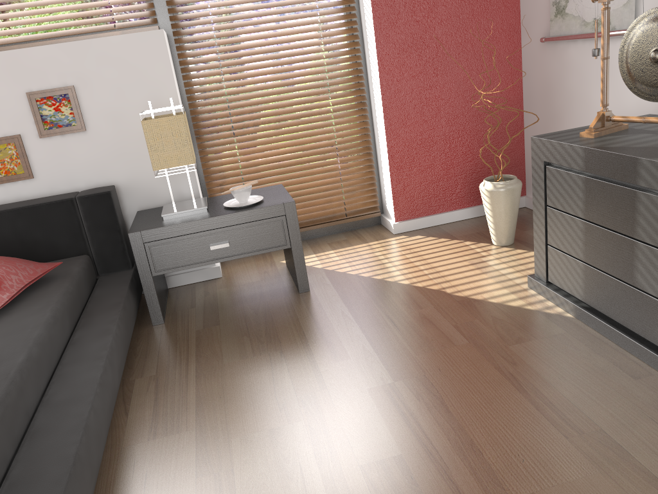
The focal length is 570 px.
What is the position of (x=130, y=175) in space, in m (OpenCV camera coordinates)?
(-0.94, -0.33, 2.69)

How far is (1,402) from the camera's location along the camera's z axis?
1413 mm

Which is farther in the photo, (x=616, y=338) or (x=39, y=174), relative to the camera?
(x=39, y=174)

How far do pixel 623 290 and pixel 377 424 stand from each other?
87 centimetres

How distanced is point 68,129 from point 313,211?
131cm

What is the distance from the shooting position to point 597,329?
6.22 ft

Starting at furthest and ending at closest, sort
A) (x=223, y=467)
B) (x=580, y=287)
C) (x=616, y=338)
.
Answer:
(x=580, y=287) → (x=616, y=338) → (x=223, y=467)

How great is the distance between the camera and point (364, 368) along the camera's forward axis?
189 centimetres

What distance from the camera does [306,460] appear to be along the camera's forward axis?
1504 mm

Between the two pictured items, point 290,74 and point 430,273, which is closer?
point 430,273

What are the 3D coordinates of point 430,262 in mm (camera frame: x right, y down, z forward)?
(478, 74, 2691)

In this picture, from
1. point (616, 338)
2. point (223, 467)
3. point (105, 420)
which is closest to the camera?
point (223, 467)

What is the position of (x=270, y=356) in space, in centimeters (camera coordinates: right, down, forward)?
(-21, 39, 206)

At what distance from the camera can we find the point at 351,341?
6.81ft

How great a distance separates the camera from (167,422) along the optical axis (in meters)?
1.76

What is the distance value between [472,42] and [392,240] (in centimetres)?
111

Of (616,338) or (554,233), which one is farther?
(554,233)

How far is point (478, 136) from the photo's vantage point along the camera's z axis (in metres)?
3.12

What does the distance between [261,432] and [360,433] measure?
291mm

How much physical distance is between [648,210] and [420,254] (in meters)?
1.31

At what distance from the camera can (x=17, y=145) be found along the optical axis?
2.54 metres

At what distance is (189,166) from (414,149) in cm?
118

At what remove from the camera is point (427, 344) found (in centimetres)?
198
